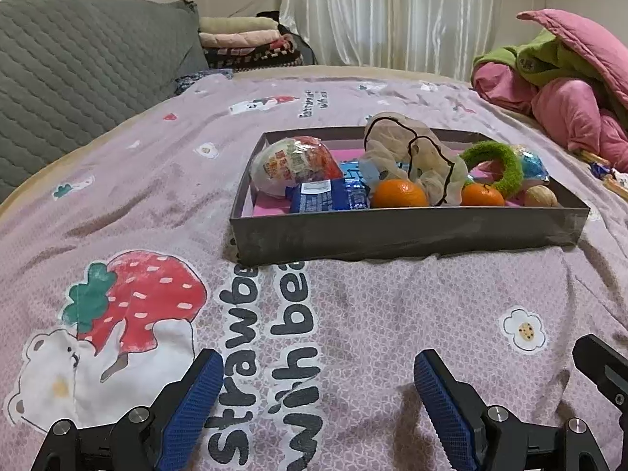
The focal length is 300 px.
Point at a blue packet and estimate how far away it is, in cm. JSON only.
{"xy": [346, 193], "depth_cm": 20.1}
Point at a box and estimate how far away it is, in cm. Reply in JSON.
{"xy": [381, 233], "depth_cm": 18.2}
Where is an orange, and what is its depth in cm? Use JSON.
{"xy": [392, 193], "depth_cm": 18.5}
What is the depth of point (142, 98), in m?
0.81
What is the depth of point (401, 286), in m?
0.17
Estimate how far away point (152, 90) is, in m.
0.86
